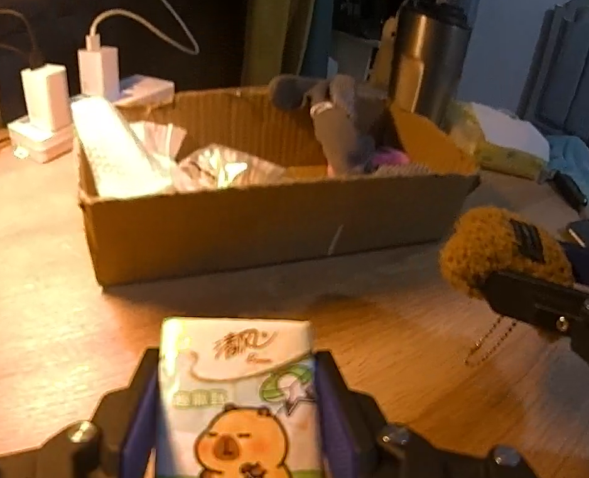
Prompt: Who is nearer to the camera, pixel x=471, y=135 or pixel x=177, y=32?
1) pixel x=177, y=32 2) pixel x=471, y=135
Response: 2

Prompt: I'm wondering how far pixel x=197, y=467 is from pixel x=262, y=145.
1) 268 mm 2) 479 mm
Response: 1

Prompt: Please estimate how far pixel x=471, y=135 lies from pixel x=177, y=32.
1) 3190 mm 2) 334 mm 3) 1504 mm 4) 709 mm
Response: 4

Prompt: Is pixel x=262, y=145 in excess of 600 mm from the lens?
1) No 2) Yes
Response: 1

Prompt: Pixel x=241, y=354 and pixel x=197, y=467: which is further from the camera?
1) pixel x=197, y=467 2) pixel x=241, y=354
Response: 2

